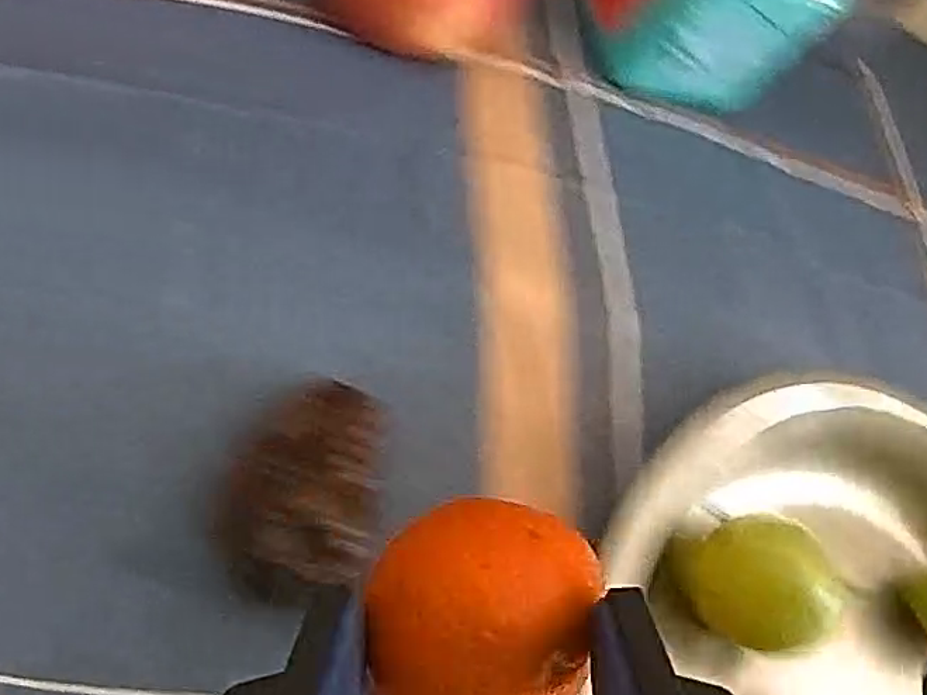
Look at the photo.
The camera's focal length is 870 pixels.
- For a time-of-flight sensor at the lens, would the wrinkled brown date at pixel (300, 493) or the orange at pixel (480, 594) return its echo later? Select the orange at pixel (480, 594) or the wrinkled brown date at pixel (300, 493).
a: the wrinkled brown date
b: the orange
- a
- Which way should the wrist camera pan, left or right, to bring the wrinkled brown date at pixel (300, 493) to the middle of the image?
a: right
b: left
- b
- When rendering a z-buffer whose values increase with distance from the camera, which has the smaller value, the orange at pixel (480, 594) or the wrinkled brown date at pixel (300, 493)?
a: the wrinkled brown date
b: the orange
- b
- When the wrinkled brown date at pixel (300, 493) is pulled away from the orange at pixel (480, 594), which side of the wrinkled brown date at pixel (300, 493) goes first, right or left?
a: right
b: left
- b
